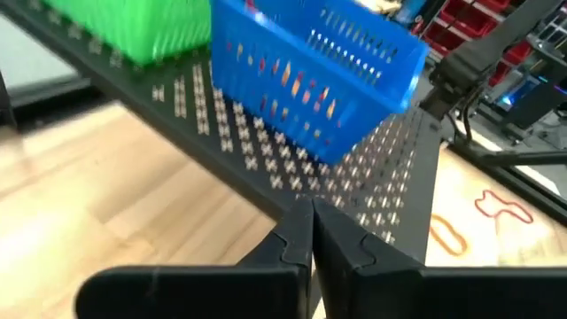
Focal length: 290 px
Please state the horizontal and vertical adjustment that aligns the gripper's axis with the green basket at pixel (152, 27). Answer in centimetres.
7.9 to the left, then 7.0 up
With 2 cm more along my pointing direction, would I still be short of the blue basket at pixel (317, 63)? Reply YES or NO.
YES
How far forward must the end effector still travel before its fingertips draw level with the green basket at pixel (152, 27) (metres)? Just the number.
0.064
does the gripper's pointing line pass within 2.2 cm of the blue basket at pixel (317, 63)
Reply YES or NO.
NO
